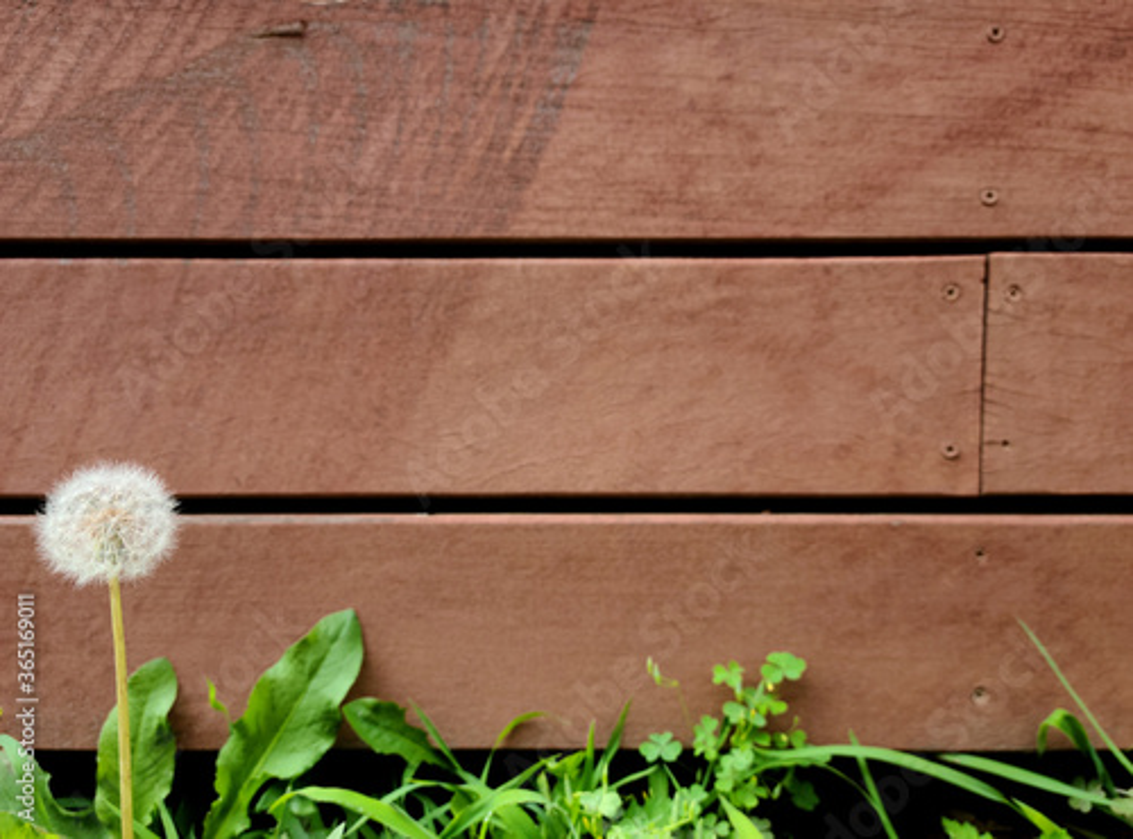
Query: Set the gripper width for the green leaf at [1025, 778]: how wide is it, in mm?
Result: approximately 6 mm
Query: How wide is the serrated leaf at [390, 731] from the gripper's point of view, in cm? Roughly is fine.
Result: approximately 2 cm
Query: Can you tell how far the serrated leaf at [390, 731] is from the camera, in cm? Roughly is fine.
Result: approximately 43 cm
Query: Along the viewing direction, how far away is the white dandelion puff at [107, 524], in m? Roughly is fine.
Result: approximately 0.36 m
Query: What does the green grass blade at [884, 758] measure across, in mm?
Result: approximately 6 mm
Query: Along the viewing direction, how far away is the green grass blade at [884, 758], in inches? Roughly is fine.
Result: approximately 17 in
